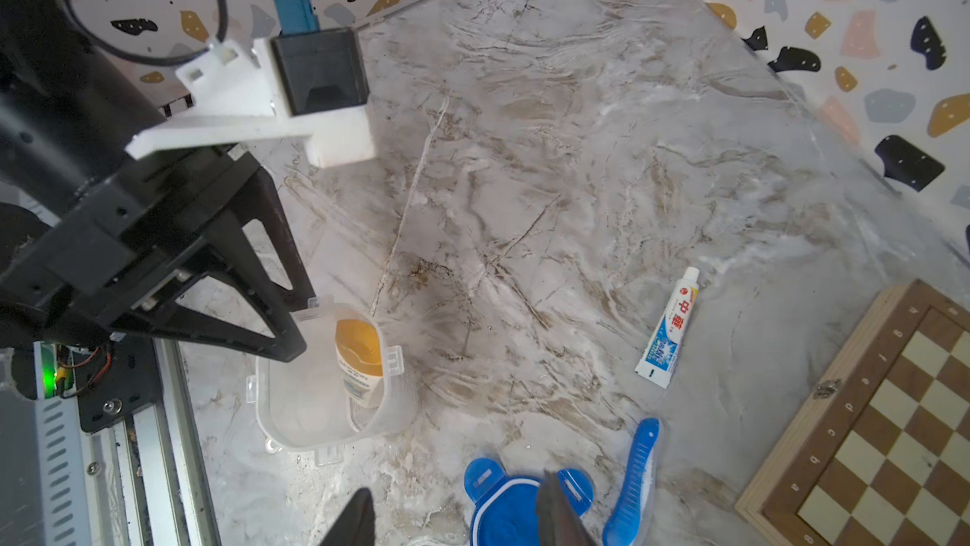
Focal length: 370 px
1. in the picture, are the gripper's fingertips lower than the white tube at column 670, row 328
Yes.
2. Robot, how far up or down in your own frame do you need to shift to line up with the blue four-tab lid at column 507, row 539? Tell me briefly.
20.7 cm down in the tool frame.
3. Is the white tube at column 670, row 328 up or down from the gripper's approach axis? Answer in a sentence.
For pointing at the white tube at column 670, row 328, the required vertical shift in the gripper's frame is down.
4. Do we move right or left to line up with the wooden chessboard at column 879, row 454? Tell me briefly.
Looks like right.
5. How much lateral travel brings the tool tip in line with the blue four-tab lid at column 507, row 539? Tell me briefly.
3.9 cm right.
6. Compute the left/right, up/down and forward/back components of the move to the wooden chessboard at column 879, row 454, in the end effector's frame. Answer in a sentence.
Shift 31.0 cm right, 13.2 cm down and 13.6 cm forward.
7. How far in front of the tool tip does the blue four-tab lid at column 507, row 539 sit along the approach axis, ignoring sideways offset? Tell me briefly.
Approx. 12.2 cm.
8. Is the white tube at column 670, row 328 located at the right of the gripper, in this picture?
yes
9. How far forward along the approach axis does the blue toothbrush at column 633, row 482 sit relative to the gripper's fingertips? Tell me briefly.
Roughly 14.0 cm.
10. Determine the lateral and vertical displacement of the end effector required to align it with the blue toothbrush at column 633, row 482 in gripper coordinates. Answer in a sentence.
Aligning the claw with the blue toothbrush at column 633, row 482 in the gripper's own frame takes 13.9 cm right and 16.8 cm down.
